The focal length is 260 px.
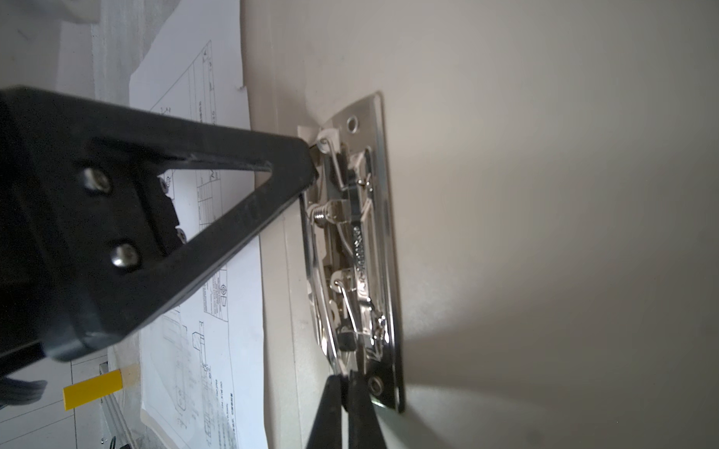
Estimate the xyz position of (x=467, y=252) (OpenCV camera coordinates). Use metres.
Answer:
(0.030, 0.007, 0.074)

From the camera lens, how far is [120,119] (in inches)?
3.05

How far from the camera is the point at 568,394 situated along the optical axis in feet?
0.206

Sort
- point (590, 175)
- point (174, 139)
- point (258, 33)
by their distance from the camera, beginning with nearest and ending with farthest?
point (590, 175)
point (174, 139)
point (258, 33)

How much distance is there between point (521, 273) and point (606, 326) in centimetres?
1.8

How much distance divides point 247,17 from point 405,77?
106 mm

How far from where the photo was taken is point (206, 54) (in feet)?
0.534

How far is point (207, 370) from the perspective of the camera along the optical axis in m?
0.181

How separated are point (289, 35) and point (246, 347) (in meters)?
0.153

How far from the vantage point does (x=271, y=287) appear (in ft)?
0.436

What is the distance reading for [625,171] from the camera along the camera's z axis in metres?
0.054

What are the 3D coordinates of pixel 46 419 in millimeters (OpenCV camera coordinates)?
(-599, 349, 458)

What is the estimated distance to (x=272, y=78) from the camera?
12.3cm

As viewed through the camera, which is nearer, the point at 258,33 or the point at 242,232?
the point at 242,232

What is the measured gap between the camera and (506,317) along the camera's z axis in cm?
7.0

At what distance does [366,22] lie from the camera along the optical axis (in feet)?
0.293

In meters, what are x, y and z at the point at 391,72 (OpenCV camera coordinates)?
(0.010, -0.045, 0.084)

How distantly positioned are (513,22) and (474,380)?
0.293ft

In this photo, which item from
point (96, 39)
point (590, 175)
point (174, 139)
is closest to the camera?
point (590, 175)

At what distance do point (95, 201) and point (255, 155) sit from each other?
48 mm

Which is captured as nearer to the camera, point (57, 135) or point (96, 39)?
point (57, 135)

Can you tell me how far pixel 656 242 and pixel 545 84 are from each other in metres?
0.037

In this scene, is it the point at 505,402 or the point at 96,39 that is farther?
the point at 96,39
